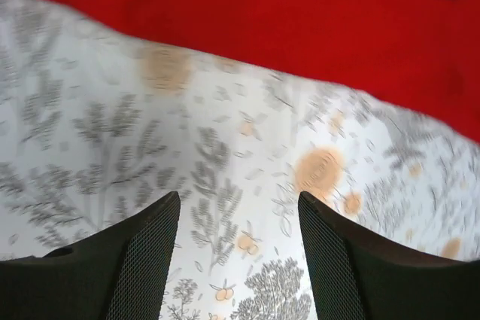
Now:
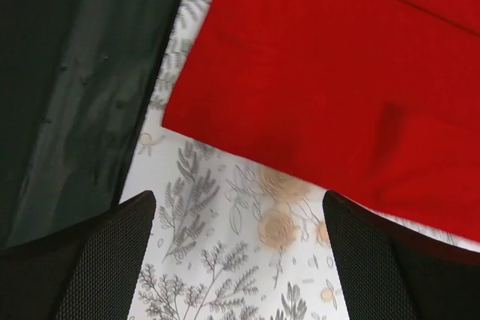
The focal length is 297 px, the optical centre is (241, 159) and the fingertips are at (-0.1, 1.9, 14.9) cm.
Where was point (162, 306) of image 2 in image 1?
[50, 208]
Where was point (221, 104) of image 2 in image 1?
out of view
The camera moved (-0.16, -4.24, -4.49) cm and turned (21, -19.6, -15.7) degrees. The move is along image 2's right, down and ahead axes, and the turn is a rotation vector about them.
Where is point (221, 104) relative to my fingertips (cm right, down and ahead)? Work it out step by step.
Same point in image 1: out of view, so can't triangulate
Depth by eye ~ 20.8 cm
Right of the camera = (x - centre x) * depth / focal length = (221 - 241) * 20.8 / 297 = -1.4 cm
Down from the camera = (y - centre y) * depth / focal length = (104 - 159) * 20.8 / 297 = -3.9 cm
Offset = (right, down, depth) - fingertips = (-1.4, -3.9, 20.8) - (-0.1, 1.9, 14.9) = (-1.3, -5.8, 5.9) cm
Would closing now pinch that exact spot? no
